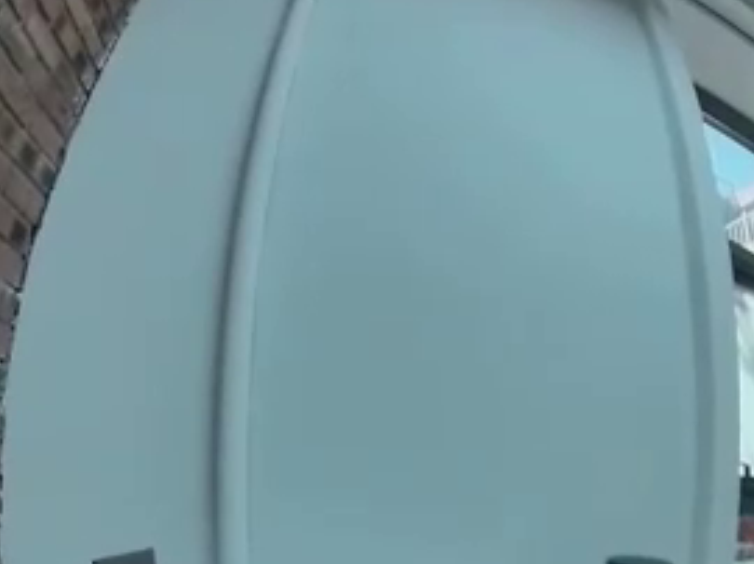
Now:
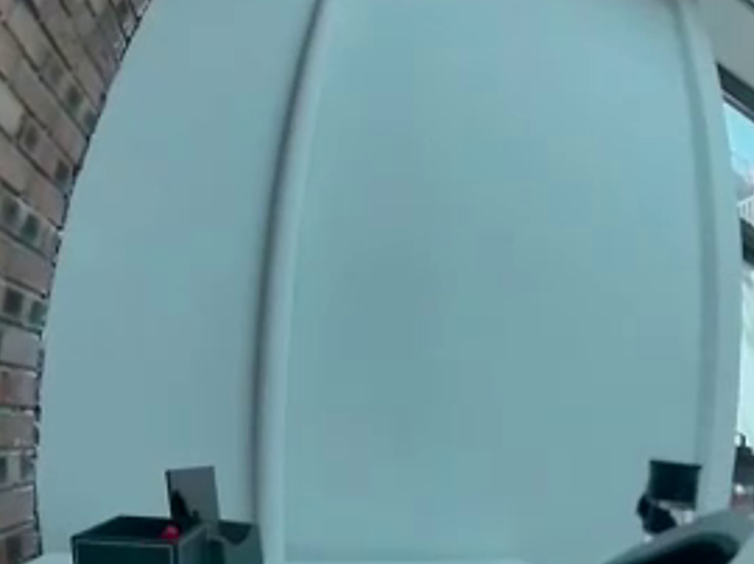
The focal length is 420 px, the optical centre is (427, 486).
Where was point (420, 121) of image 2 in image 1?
[382, 162]
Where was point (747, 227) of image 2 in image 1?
[736, 249]
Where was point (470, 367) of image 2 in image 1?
[444, 420]
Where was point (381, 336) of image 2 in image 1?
[345, 392]
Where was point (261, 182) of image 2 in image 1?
[216, 236]
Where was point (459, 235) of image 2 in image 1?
[426, 280]
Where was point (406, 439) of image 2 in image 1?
[377, 502]
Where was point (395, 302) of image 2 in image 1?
[359, 356]
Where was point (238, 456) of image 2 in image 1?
[199, 526]
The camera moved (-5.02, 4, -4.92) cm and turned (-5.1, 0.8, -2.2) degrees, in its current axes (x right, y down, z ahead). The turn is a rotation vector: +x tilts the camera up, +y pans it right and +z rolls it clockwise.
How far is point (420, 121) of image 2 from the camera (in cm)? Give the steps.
Same point in image 1: (382, 162)
Lens distortion: too large to triangulate
Depth by eye: about 60.4 cm
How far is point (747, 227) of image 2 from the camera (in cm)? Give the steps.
Same point in image 1: (736, 249)
Lens distortion: too large to triangulate
Depth by eye: about 106.1 cm
